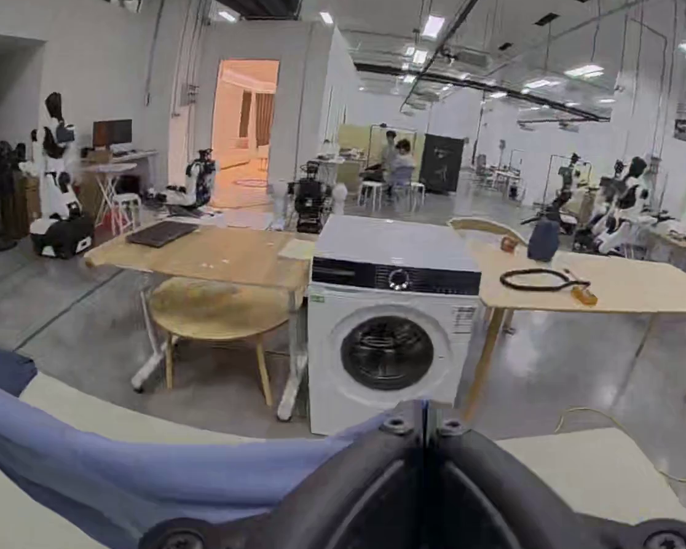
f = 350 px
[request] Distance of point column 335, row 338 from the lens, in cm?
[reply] around 126 cm
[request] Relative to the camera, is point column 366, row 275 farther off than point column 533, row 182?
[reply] no
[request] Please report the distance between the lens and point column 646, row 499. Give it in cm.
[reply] around 49 cm
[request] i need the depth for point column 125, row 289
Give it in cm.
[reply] around 254 cm
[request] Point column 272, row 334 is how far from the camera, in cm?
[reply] around 218 cm
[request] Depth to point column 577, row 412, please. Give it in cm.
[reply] around 154 cm
